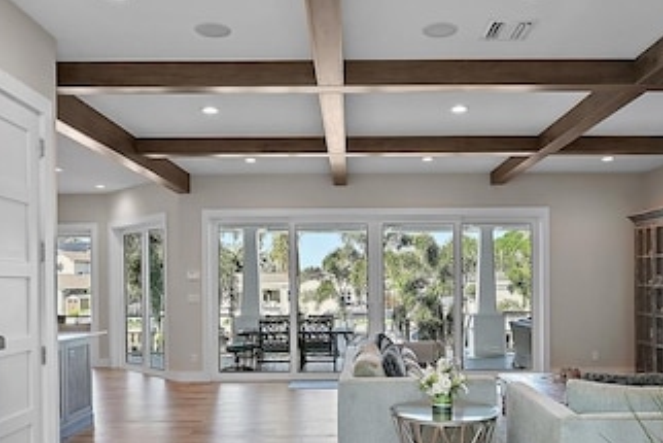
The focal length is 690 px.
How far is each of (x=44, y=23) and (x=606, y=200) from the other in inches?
285

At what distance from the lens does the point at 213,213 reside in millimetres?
8928

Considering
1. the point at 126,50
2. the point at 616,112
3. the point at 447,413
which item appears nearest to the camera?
the point at 447,413

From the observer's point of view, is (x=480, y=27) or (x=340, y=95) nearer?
(x=480, y=27)

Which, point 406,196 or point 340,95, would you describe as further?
point 406,196

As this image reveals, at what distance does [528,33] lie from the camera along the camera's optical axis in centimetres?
398

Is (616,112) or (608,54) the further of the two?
(616,112)

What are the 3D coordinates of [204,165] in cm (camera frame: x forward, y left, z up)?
(829, 148, 63)

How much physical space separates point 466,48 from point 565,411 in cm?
223

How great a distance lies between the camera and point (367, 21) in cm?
380

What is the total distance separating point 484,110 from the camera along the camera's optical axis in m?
5.73

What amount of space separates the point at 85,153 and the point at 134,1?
4244mm

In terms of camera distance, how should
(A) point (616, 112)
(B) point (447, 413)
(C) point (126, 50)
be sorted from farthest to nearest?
1. (A) point (616, 112)
2. (C) point (126, 50)
3. (B) point (447, 413)

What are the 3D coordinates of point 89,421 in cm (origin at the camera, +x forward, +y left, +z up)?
(599, 211, -175)

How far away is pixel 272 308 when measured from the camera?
8972 millimetres

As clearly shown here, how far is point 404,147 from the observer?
671cm

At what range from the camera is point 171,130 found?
647 centimetres

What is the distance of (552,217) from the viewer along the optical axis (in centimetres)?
890

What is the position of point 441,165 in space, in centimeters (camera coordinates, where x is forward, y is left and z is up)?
(830, -132, 65)

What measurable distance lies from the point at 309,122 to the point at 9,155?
119 inches

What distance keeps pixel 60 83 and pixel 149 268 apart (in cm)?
562

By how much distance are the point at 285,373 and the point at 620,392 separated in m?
6.22

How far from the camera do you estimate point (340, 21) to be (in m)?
3.48
